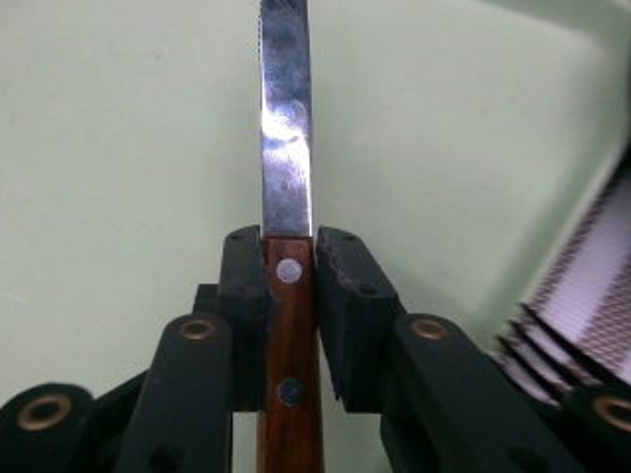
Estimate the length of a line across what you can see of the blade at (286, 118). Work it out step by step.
Actual span ≈ 1.1 cm
Edges: (261, 118), (310, 118)
Span in pixels = 310 - 261 = 49 px
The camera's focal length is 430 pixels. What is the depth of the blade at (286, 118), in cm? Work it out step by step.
Depth = focal length × actual span / span in pixels = 430 × 1.1 / 49 = 9.7 cm
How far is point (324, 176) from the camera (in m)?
0.15
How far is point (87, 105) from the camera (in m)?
0.19
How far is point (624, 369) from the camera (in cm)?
11.4
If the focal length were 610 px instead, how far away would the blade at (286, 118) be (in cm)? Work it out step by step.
Depth = focal length × actual span / span in pixels = 610 × 1.1 / 49 = 13.7 cm
